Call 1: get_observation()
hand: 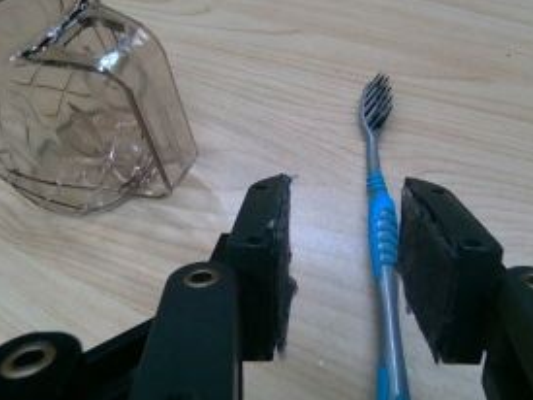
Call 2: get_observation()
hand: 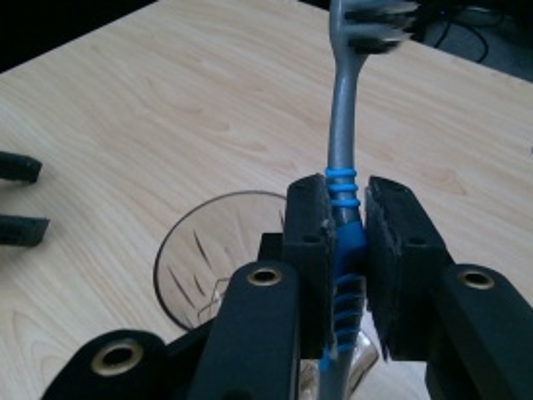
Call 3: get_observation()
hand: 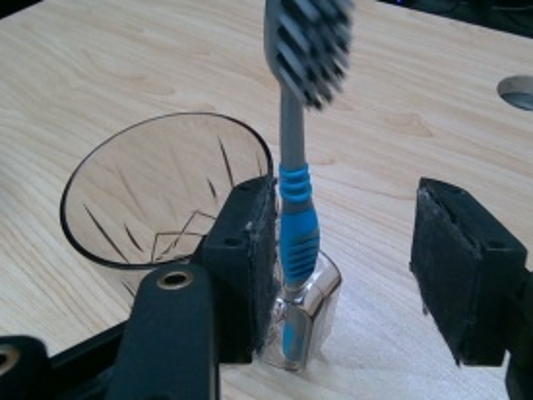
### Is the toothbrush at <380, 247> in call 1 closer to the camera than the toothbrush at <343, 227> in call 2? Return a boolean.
False

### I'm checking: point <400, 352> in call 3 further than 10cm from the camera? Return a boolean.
True

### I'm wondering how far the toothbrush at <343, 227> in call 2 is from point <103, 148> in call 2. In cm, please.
36.2cm

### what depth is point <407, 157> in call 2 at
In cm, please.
35.1cm

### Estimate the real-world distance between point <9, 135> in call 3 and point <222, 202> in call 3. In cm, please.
24.2cm

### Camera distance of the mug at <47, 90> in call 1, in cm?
14.1cm

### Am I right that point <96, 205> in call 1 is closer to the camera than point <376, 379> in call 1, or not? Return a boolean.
False

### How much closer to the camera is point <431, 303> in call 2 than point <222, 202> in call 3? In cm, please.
14.7cm

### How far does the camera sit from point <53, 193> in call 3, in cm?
31.2cm

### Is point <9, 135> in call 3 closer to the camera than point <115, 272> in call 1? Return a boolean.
False

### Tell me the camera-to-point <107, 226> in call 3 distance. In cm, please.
18.7cm

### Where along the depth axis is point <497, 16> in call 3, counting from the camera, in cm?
166.0cm

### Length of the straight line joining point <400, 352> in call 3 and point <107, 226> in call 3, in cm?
14.8cm

